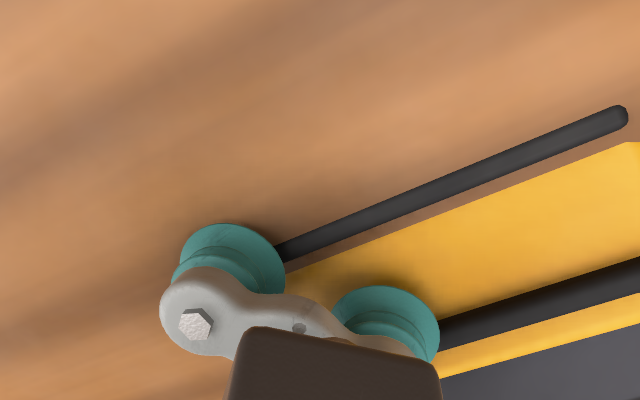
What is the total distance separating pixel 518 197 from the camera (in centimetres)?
13.4

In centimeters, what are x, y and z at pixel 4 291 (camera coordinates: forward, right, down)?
(16.4, -10.4, 3.0)

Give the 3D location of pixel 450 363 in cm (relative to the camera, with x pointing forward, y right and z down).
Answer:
(15.1, 4.0, 5.0)

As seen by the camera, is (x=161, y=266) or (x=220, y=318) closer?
(x=220, y=318)

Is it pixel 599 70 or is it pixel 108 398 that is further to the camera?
pixel 108 398

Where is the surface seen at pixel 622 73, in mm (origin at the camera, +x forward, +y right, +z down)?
(114, 69, -29)

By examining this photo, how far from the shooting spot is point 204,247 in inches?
5.46

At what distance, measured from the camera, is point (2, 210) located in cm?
14.2

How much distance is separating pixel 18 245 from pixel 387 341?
113mm

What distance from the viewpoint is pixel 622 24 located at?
10.7cm

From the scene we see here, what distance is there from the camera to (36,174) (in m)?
0.13

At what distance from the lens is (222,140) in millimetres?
126

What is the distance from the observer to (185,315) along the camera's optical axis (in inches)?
4.84

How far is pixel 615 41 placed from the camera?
0.11 m

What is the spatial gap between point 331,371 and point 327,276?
0.08 m

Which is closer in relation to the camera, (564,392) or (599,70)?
(599,70)

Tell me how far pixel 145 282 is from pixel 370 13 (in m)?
0.11

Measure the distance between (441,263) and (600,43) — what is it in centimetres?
6.8

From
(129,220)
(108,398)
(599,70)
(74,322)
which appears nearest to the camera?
(599,70)

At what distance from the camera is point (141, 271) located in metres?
0.16

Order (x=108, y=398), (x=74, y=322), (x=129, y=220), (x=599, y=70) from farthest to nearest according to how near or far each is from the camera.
1. (x=108, y=398)
2. (x=74, y=322)
3. (x=129, y=220)
4. (x=599, y=70)

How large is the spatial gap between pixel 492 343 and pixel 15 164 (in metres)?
0.14

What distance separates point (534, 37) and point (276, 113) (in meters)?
0.06
